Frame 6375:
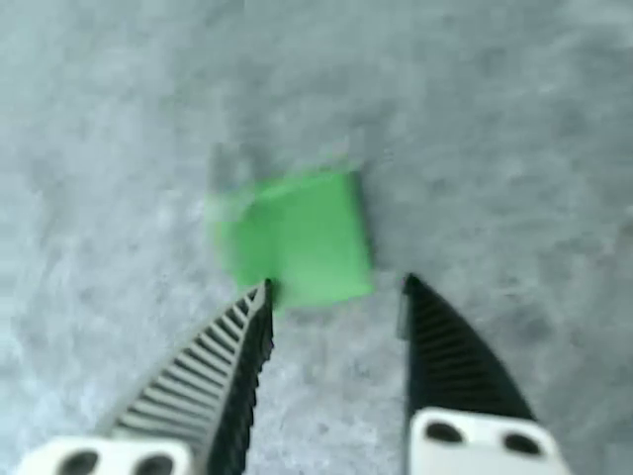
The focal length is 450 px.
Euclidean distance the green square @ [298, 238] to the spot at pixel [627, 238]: 3.6 in
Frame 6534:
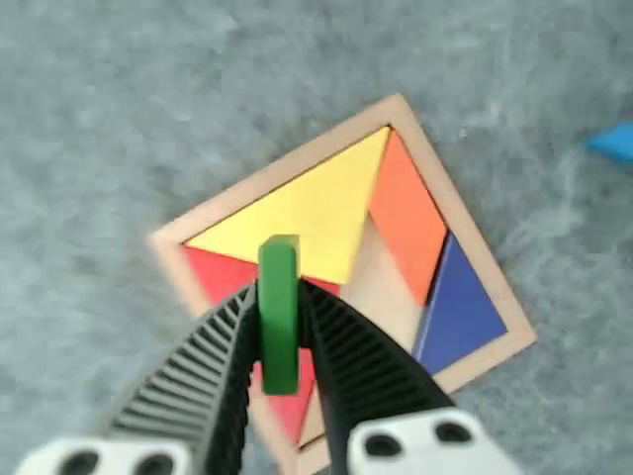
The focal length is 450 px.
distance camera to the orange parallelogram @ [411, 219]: 7.4 in
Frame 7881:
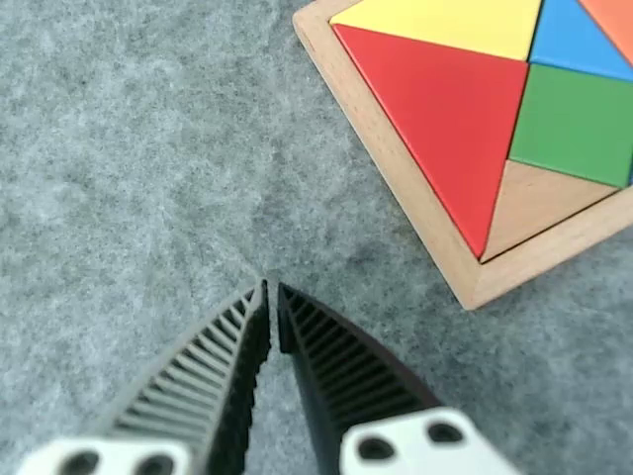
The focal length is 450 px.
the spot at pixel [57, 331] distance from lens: 6.3 in
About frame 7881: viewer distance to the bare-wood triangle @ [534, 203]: 5.6 in
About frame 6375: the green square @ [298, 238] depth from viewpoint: 4.7 in
